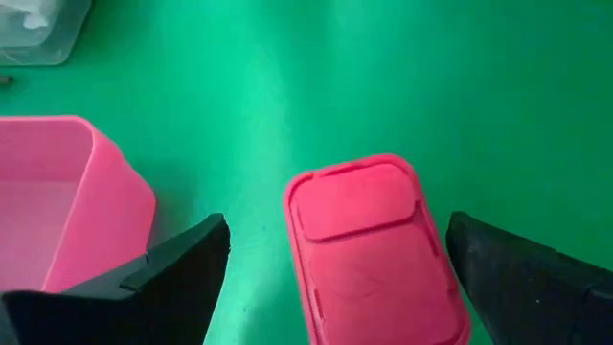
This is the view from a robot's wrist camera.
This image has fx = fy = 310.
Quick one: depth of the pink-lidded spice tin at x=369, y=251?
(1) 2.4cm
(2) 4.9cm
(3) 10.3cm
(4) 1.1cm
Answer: 3
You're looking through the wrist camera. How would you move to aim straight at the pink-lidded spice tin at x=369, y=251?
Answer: 1.0cm to the right, then 0.3cm down
